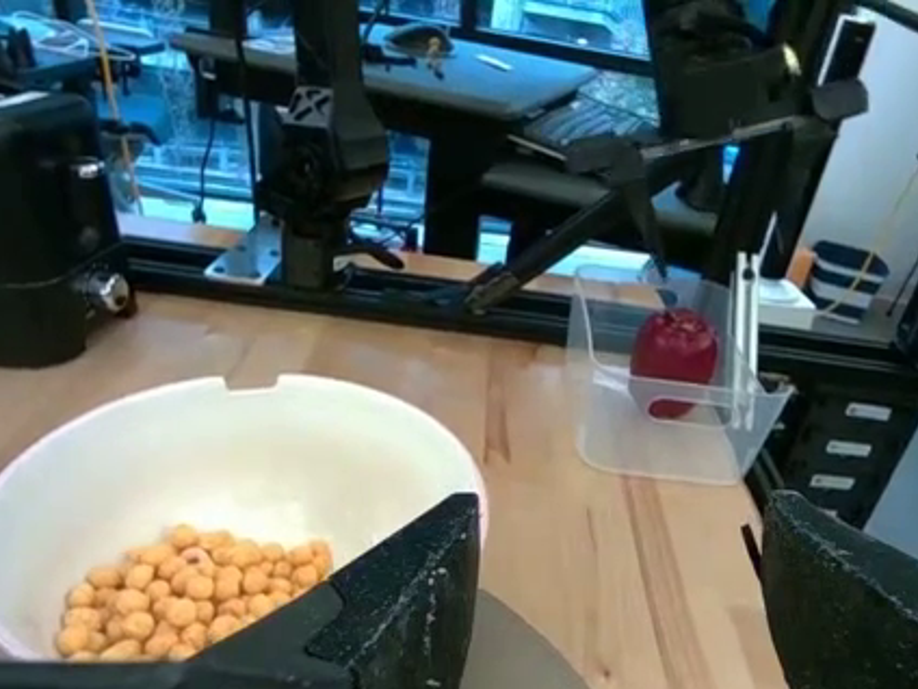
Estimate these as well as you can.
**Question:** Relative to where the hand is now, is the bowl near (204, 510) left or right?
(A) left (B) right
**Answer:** A

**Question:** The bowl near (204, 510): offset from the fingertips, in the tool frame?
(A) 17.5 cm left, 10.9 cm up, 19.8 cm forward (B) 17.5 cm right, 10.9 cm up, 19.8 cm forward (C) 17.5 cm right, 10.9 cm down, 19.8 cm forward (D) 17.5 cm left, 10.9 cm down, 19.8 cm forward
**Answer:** D

